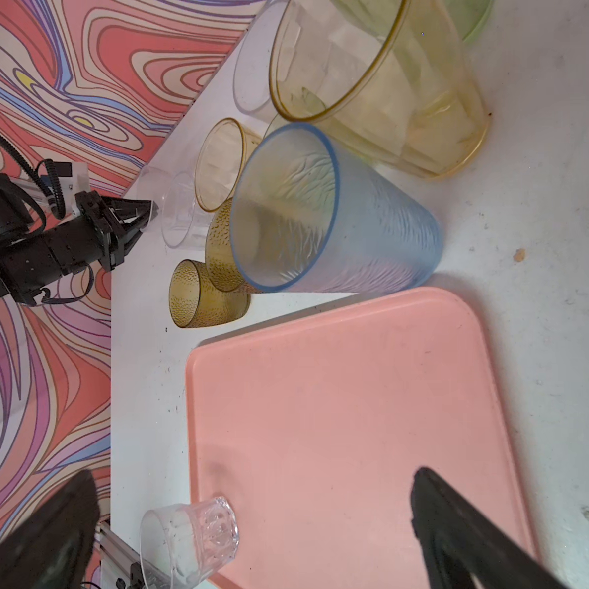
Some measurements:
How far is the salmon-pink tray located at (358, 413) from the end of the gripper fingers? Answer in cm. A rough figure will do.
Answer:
22
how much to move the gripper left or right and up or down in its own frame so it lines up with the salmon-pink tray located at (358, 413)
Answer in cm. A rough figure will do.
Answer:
right by 9, then down by 12
